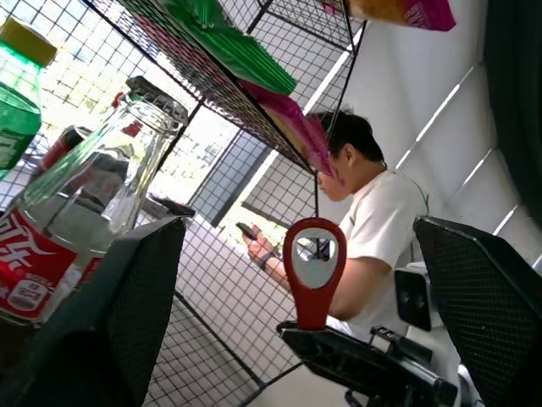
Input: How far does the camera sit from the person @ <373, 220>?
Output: 86.7 centimeters
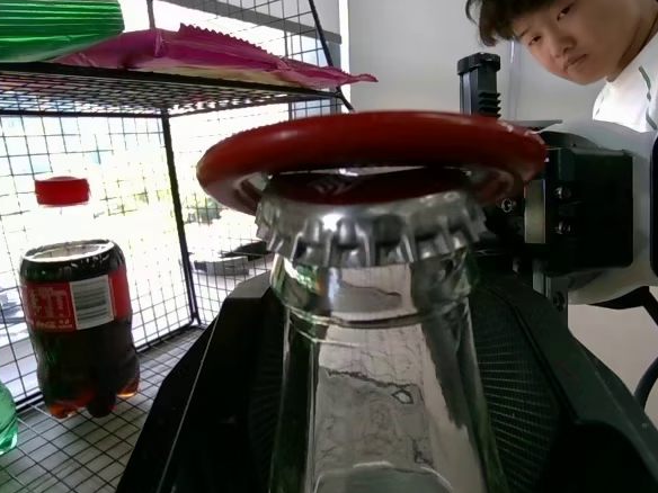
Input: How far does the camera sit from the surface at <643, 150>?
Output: 12.6 centimeters
